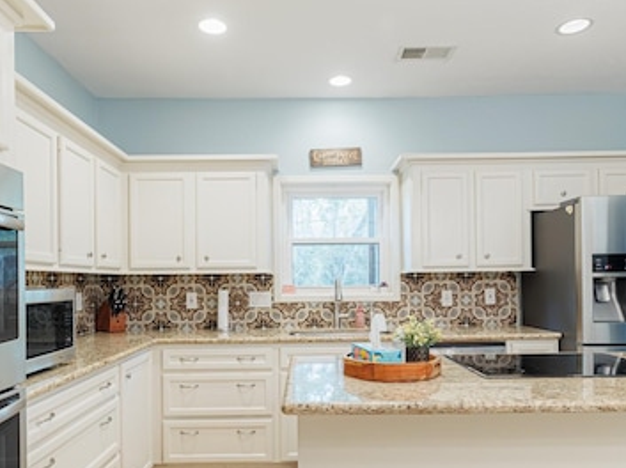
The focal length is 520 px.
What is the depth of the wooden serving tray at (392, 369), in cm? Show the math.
Opposite edges: (343, 369), (441, 370)
Actual size ≈ 35.5 cm
Size in pixels = √((441 − 343)² + (370 − 369)²) = 98 px
Depth = focal length × actual size ÷ size in pixels = 520 × 35.5 ÷ 98 = 188.4 cm
